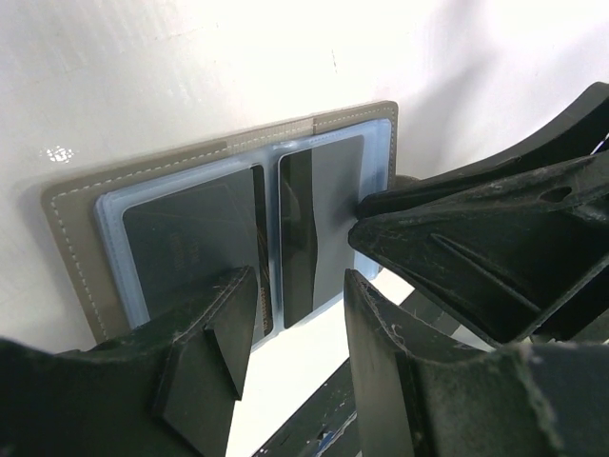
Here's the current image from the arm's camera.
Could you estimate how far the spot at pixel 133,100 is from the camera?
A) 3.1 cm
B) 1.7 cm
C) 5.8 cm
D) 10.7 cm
D
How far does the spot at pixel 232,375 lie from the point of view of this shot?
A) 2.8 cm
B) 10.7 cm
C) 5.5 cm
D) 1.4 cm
B
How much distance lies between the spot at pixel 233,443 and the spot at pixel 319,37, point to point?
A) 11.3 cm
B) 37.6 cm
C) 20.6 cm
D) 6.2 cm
C
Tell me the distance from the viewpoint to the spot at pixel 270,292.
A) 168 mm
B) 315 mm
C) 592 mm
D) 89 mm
A
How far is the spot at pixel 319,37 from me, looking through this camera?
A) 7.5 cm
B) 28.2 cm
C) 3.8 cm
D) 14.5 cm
D
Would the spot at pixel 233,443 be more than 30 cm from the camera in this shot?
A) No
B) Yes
A
